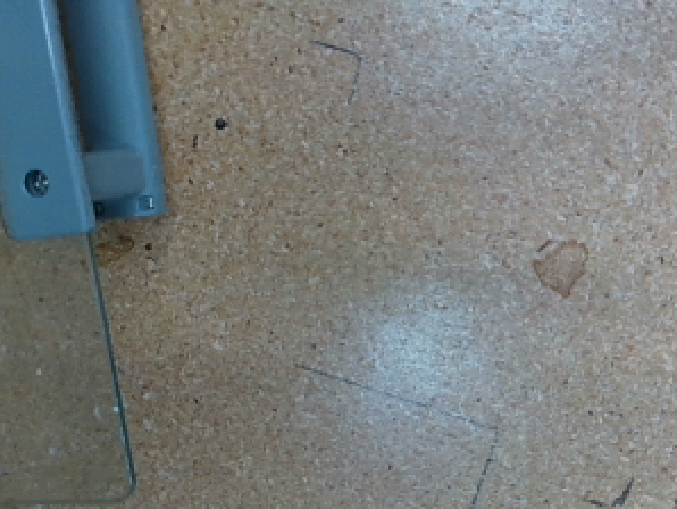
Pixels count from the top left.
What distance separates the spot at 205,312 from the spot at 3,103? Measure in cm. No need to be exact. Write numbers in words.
Ten centimetres
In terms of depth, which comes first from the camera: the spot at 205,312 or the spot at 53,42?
The spot at 53,42
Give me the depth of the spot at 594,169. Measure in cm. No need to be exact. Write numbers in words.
Twenty-two centimetres
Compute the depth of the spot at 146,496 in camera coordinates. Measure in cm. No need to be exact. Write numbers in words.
Twenty-six centimetres
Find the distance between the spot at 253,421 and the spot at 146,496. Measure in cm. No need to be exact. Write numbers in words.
Five centimetres
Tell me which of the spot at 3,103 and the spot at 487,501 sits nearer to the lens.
The spot at 3,103
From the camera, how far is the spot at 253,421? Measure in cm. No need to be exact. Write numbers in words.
Twenty-five centimetres
